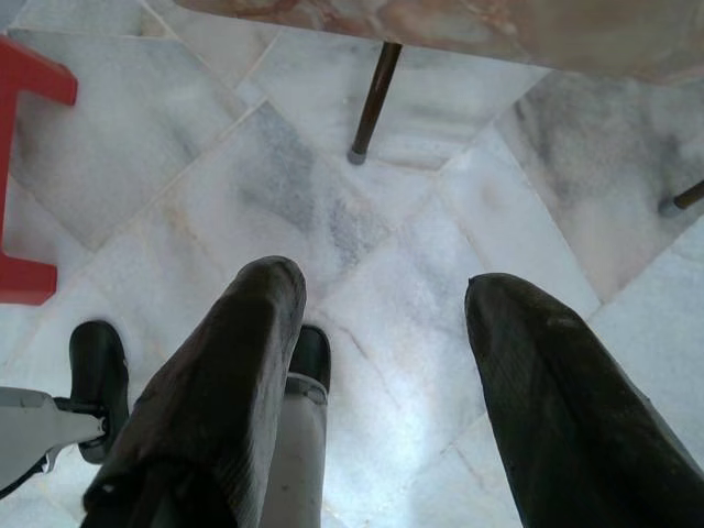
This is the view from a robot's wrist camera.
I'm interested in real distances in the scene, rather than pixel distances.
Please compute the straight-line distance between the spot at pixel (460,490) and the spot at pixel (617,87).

about 64.3 cm

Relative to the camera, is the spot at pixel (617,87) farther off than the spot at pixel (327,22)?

yes

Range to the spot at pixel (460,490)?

about 64.6 cm

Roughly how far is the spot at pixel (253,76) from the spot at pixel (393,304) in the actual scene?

about 39.1 cm

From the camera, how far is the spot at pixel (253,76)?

about 64.4 cm

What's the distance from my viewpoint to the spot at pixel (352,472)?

about 64.6 cm

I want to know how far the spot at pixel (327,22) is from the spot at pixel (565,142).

about 44.2 cm

